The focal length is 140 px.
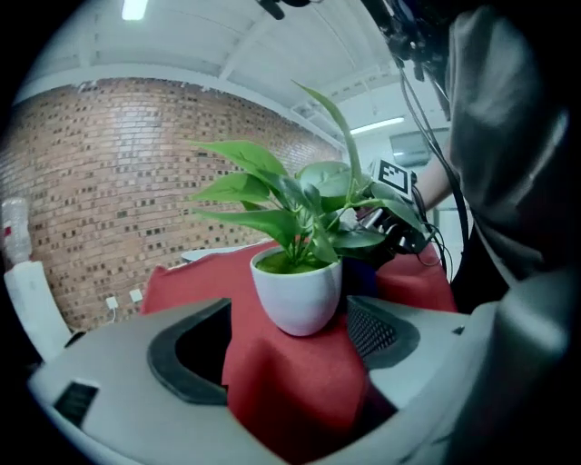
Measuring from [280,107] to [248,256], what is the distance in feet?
9.412

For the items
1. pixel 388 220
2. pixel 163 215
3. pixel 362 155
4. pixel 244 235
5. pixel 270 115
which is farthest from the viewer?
pixel 362 155

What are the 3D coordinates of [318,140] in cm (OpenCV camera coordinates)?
(65.5, -217.7, 296.4)

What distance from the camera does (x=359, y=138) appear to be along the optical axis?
363.1 centimetres

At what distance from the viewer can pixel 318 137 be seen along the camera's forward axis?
298.4 centimetres

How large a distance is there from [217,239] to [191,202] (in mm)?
466

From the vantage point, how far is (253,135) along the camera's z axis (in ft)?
5.564

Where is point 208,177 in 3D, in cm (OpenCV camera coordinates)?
(-88.7, -56.5, 130.0)

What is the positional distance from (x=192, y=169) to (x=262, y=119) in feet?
4.603

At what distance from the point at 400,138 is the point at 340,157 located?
6.600 ft

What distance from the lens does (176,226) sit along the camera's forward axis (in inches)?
42.80

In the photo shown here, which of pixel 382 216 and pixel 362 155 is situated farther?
pixel 362 155

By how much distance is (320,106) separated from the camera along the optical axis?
216.3cm

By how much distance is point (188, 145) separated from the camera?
1.111 meters

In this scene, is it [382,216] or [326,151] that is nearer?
[382,216]

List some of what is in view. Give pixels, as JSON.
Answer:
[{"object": "white flower pot", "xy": [297, 292]}]

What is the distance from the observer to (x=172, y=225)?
3.491 ft

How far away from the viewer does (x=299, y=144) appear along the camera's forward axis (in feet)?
8.002
